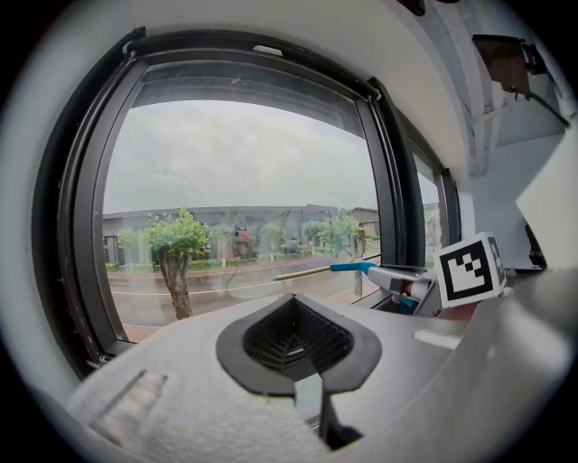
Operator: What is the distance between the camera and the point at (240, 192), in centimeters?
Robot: roughly 28.8 cm
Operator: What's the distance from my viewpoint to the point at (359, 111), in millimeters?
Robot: roughly 409 mm
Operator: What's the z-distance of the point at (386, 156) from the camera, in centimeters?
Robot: roughly 36.4 cm
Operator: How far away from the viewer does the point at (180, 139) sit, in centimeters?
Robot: roughly 22.6 cm
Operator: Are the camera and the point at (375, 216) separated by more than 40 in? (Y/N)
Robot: N
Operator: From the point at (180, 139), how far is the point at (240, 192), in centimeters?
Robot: roughly 19.5 cm
